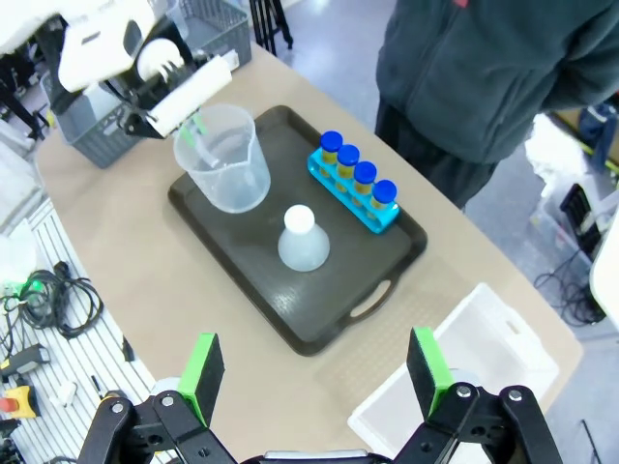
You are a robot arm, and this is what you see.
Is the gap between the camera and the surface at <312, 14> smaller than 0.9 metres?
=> No
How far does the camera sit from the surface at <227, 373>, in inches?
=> 20.8
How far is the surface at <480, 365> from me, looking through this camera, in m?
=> 0.512
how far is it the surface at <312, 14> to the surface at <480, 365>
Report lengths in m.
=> 2.308
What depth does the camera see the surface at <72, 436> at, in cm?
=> 60.0
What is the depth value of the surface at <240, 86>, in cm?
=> 70.5
